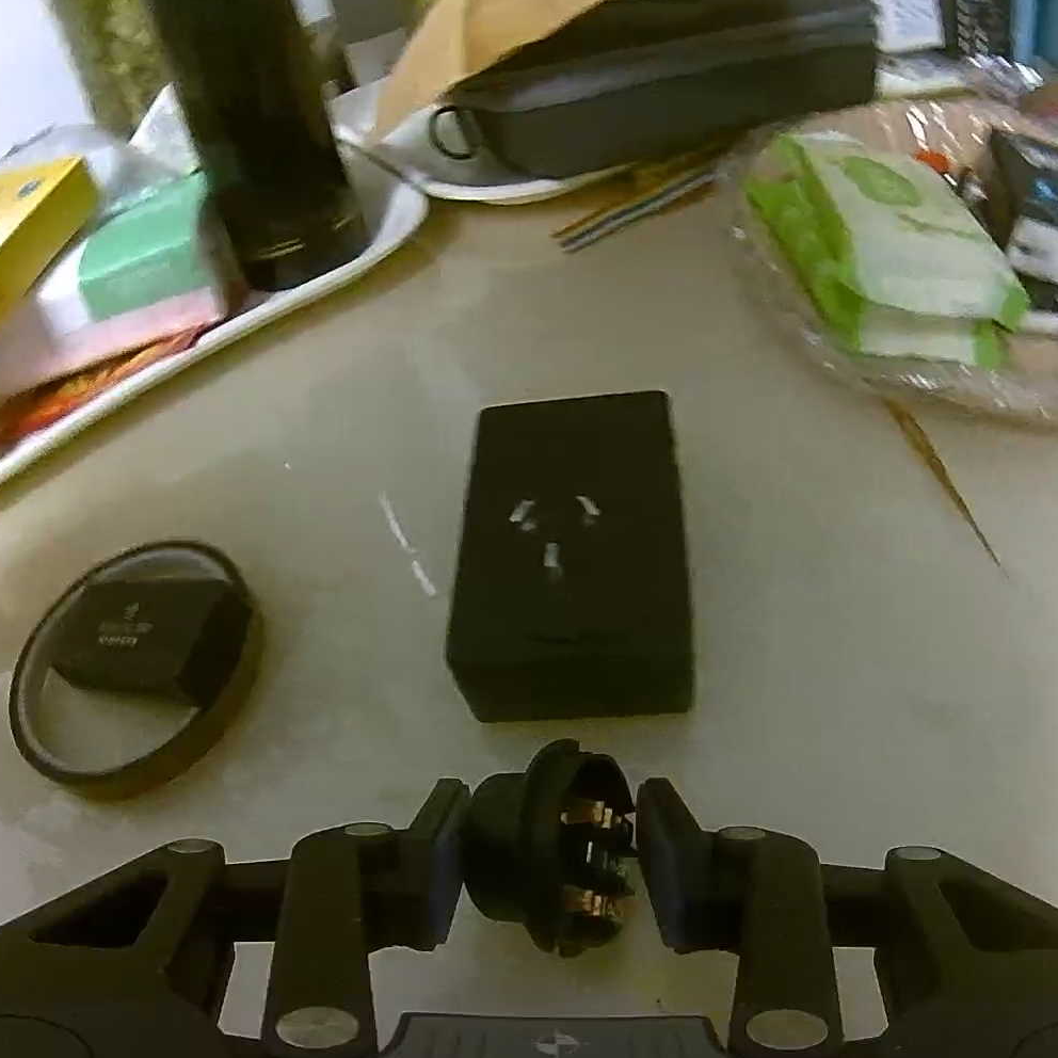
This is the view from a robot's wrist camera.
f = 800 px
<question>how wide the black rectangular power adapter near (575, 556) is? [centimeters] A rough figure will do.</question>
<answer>about 5 centimeters</answer>
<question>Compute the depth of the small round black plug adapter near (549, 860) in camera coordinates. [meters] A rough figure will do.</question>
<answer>about 0.12 meters</answer>
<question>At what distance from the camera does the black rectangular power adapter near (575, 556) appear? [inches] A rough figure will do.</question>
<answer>about 7 inches</answer>
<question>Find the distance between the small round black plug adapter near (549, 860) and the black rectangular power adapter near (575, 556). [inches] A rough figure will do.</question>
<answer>about 3 inches</answer>
